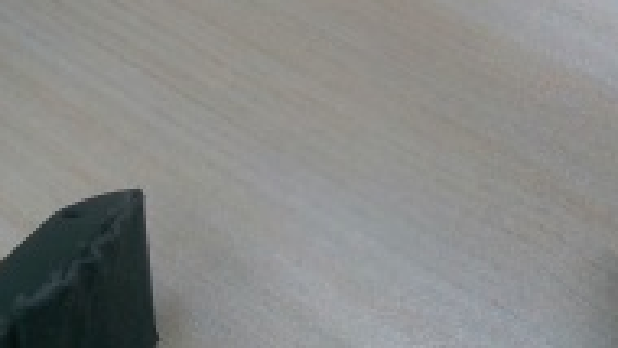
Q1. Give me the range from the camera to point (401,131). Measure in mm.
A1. It's about 126 mm away.

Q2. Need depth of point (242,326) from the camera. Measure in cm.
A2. I'd estimate 11.0 cm.

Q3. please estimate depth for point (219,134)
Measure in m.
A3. Close to 0.127 m.

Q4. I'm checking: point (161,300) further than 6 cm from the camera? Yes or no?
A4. yes

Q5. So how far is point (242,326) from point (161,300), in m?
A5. That's roughly 0.014 m.

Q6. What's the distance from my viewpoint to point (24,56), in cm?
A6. The camera is 13.7 cm from point (24,56).

